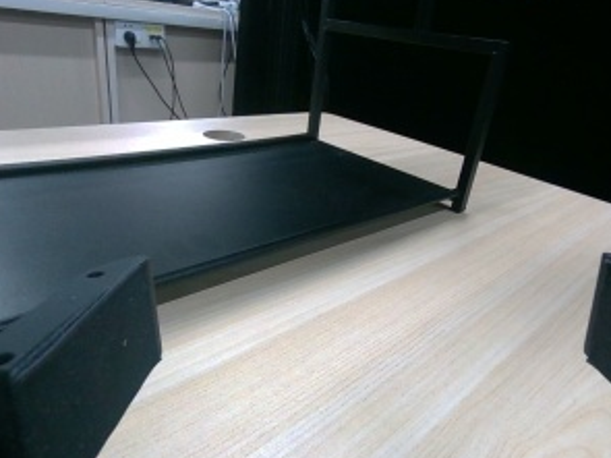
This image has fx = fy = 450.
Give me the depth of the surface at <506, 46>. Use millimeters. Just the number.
335
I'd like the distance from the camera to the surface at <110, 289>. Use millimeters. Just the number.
72
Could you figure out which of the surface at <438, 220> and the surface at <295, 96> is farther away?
surface at <295, 96>
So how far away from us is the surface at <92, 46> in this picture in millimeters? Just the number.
1529
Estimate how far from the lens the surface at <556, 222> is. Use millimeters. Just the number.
424
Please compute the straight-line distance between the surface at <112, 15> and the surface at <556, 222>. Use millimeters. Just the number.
1549
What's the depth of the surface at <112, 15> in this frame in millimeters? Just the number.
1509
